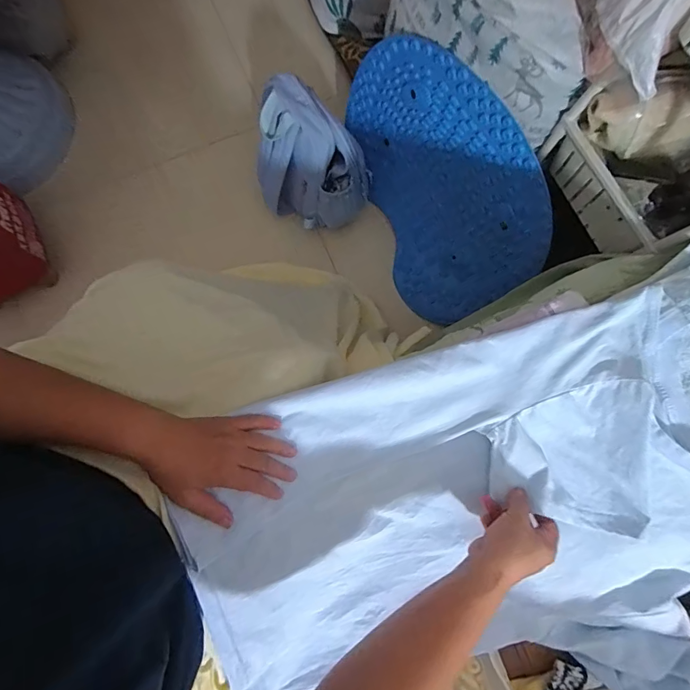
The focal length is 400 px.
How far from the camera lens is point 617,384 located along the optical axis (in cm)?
46.5

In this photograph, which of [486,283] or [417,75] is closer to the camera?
[417,75]

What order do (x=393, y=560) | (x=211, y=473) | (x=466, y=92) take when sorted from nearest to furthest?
(x=211, y=473)
(x=393, y=560)
(x=466, y=92)

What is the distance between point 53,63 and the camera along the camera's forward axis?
1.252 meters

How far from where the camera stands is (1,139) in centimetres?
106.9

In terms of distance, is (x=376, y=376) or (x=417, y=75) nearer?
(x=376, y=376)

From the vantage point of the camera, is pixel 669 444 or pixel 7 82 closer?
pixel 669 444

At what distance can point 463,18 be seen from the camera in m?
0.639

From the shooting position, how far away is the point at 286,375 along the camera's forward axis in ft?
1.578

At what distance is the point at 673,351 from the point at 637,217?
245mm

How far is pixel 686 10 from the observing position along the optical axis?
449 mm

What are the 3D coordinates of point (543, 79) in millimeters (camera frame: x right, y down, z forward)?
(302, -404, 604)

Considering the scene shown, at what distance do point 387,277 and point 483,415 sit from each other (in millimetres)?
767

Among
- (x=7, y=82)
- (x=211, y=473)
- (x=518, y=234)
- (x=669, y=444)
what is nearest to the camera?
(x=211, y=473)

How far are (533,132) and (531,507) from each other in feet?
2.008

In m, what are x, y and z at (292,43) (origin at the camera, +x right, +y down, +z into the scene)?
(-0.180, -1.041, 1.367)

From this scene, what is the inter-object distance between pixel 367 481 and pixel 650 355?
1.231ft

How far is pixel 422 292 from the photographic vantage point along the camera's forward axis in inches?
40.25

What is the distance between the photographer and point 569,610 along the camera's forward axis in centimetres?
47.4

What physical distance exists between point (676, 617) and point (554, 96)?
2.349ft

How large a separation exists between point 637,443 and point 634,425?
20 mm

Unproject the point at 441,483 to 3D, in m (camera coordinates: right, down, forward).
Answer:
(0.123, 0.177, 0.505)

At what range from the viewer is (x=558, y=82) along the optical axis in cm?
59.3
